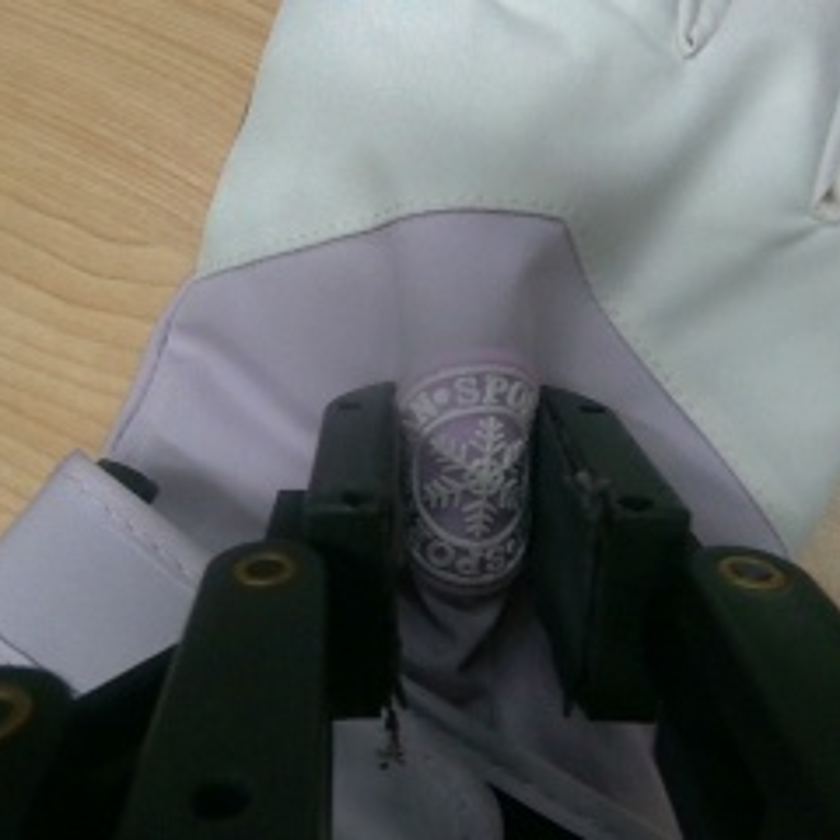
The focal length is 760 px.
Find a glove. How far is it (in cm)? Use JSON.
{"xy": [628, 201], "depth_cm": 11.0}
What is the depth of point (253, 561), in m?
0.072
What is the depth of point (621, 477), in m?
0.080
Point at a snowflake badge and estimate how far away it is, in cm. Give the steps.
Position in the image: (467, 411)
Edges: (469, 369), (469, 589)
Size in pixels = 589 − 369 = 220 px
True size ≈ 2.8 cm
Distance = focal length × true size ÷ size in pixels = 760 × 2.8 ÷ 220 = 9.7 cm
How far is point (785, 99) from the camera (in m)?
0.108
